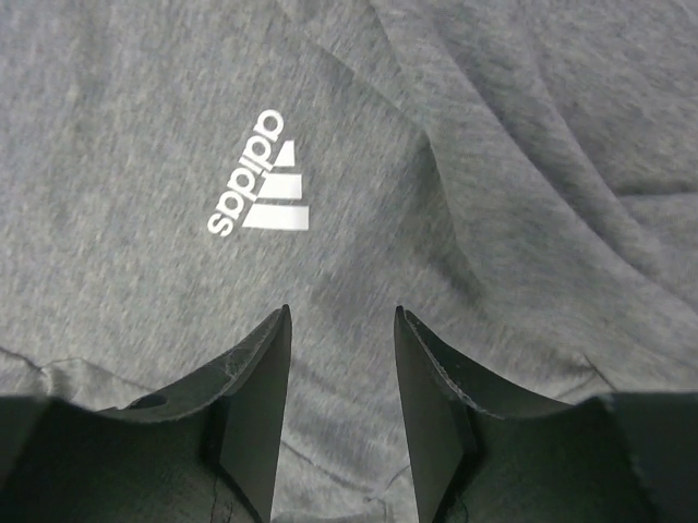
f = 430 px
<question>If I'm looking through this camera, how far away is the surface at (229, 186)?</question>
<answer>17cm.</answer>
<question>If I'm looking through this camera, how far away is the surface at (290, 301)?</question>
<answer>18cm.</answer>
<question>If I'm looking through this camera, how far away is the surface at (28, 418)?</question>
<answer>3cm.</answer>
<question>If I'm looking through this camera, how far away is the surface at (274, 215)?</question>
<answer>17cm.</answer>
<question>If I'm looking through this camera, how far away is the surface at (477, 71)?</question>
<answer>13cm.</answer>
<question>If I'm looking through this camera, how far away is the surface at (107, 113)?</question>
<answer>16cm.</answer>
